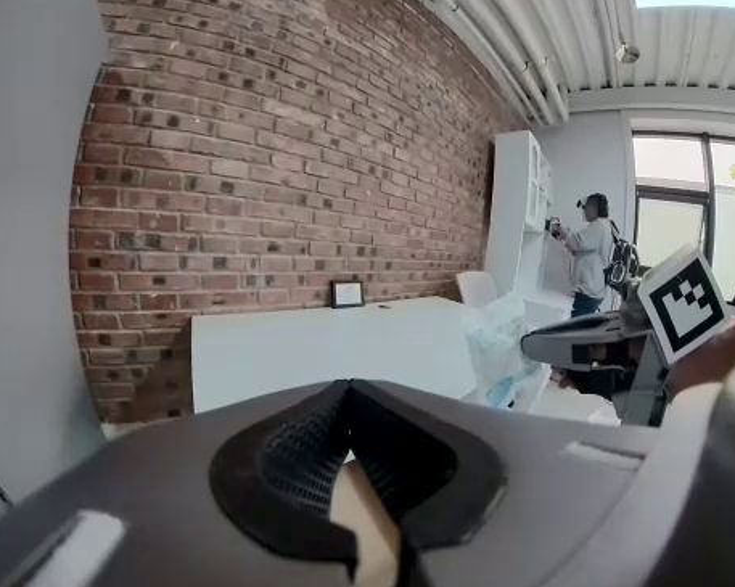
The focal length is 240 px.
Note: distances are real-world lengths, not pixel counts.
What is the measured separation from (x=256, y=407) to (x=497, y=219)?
6.227 feet

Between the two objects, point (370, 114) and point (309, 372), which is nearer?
point (309, 372)

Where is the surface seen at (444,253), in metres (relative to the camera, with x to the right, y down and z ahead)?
(0.482, -0.244, 1.456)

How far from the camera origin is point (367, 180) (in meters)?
0.951

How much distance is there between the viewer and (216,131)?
542mm

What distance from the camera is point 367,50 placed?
0.762 meters

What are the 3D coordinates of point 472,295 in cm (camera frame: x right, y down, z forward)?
(62.1, 1.8, 138.8)

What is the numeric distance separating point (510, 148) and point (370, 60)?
1231 millimetres

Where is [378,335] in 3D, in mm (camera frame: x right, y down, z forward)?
(36, 134, 770)

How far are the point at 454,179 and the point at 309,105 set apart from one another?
39.61 inches

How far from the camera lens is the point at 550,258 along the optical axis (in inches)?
91.82

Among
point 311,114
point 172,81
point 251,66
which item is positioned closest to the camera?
point 172,81

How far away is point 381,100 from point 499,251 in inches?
50.47

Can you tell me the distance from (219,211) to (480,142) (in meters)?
1.775

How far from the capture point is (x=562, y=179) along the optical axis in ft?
7.078

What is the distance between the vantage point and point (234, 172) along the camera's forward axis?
619 millimetres

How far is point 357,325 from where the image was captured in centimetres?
82.5

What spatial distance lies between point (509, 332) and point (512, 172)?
175.6cm

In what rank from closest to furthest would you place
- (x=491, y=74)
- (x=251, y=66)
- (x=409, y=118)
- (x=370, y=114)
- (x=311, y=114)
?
(x=251, y=66) < (x=311, y=114) < (x=370, y=114) < (x=409, y=118) < (x=491, y=74)

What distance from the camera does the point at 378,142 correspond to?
3.064 ft

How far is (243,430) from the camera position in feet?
0.224

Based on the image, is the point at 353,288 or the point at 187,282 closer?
the point at 187,282
